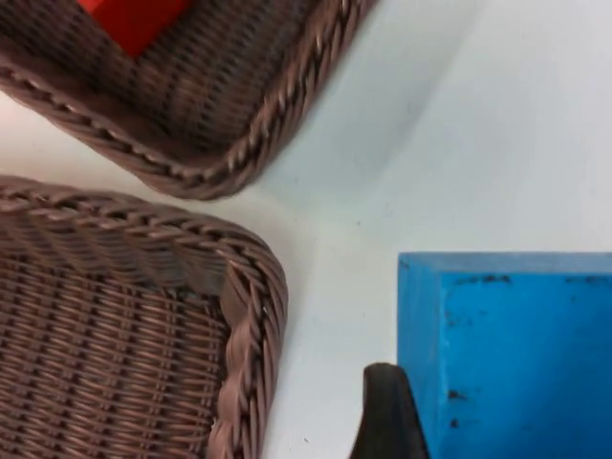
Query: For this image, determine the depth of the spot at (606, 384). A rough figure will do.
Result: 8 cm
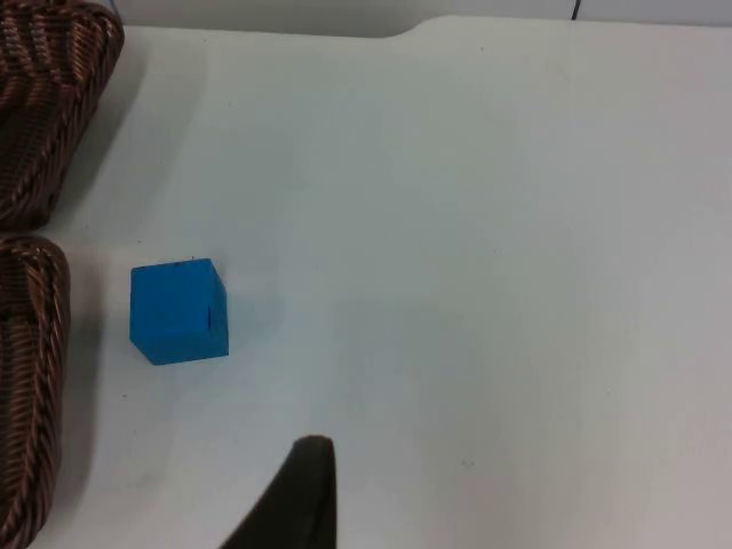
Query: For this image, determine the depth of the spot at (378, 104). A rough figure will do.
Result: 55 cm
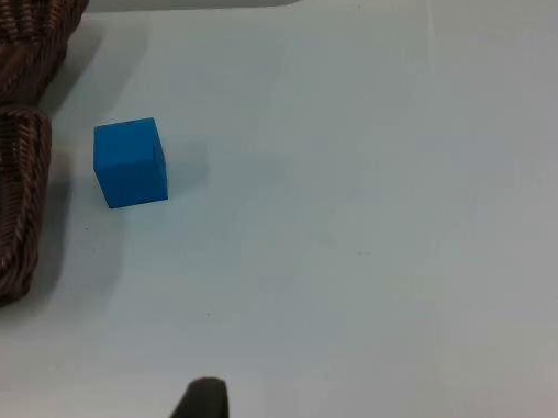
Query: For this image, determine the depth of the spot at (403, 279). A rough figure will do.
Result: 49 cm
